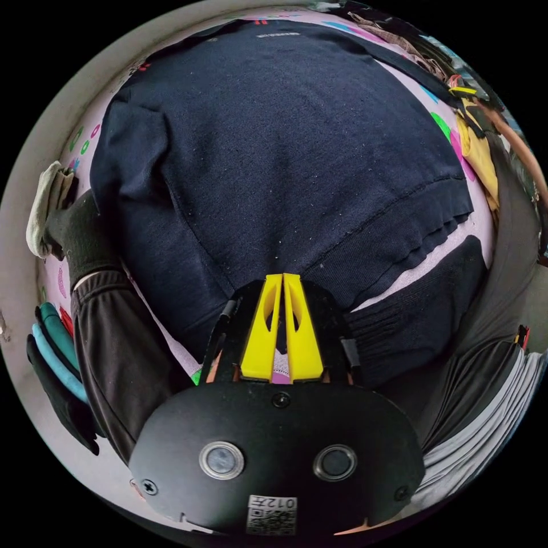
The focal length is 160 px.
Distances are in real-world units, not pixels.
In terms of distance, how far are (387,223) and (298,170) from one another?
0.12 m

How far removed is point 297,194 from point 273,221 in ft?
0.13

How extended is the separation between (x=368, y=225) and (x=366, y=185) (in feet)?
0.17

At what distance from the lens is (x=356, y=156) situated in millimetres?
148

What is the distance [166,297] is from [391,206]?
0.33m

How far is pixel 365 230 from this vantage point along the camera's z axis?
6.45 inches

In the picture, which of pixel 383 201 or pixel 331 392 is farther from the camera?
pixel 383 201

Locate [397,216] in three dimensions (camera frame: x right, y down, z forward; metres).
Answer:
(0.151, -0.079, 0.158)

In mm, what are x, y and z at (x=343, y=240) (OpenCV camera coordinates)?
(75, -43, 167)

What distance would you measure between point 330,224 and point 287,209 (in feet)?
0.17

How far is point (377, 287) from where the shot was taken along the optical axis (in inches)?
6.90

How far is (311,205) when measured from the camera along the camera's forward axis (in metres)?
0.16

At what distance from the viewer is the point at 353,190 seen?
6.23 inches

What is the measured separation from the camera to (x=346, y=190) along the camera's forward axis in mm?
159

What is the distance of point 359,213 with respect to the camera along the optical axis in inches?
6.36

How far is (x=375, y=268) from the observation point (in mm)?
171

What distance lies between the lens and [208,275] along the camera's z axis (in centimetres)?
17.3

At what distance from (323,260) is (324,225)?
39mm

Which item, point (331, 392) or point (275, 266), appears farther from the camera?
point (275, 266)

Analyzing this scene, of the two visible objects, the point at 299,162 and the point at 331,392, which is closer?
the point at 331,392

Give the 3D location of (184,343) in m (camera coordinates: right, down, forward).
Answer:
(-0.144, 0.100, 0.214)
